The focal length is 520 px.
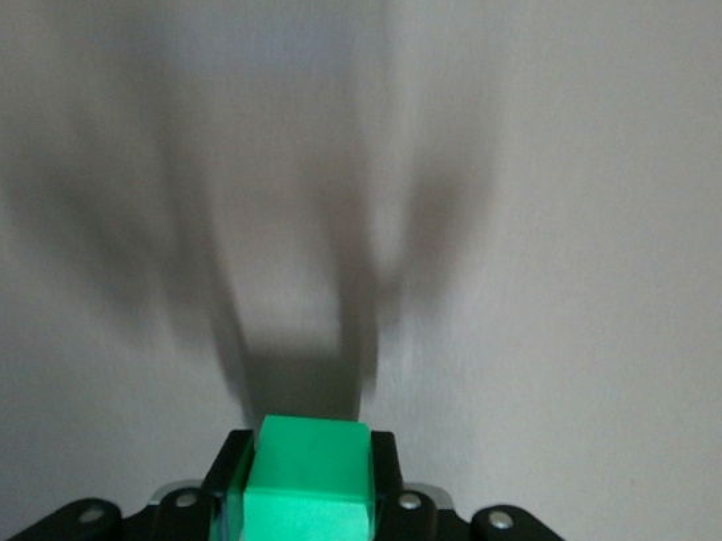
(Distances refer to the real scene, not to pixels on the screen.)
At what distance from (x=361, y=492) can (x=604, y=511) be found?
0.125 metres

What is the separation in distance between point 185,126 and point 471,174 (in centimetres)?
8.0

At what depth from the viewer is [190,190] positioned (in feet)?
0.481

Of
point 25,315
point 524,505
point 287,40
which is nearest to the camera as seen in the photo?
point 287,40

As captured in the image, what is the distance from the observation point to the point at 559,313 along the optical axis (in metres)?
0.167

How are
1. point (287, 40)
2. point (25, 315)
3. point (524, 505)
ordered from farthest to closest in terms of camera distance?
point (524, 505) → point (25, 315) → point (287, 40)

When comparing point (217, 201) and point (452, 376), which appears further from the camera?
point (452, 376)

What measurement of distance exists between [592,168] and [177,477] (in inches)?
6.99

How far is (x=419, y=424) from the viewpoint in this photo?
18.3 cm

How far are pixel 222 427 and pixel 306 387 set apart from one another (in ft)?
0.116

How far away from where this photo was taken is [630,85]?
0.458 feet

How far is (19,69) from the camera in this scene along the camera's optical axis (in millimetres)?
132

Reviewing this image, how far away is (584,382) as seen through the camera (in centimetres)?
17.8

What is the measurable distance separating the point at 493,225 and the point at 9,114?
5.45 inches

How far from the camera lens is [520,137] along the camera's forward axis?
144mm

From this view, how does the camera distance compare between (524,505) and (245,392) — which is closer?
(245,392)

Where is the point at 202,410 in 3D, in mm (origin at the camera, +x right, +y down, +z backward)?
(-56, 49, -178)

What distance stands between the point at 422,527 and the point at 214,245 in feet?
0.315

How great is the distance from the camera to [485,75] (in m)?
0.137

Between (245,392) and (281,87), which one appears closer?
(281,87)

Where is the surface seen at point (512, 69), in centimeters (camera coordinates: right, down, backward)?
(3.9, -5.2, -13.7)

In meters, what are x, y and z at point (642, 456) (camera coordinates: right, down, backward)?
(0.106, 0.070, -0.193)

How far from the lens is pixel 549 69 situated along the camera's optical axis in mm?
137
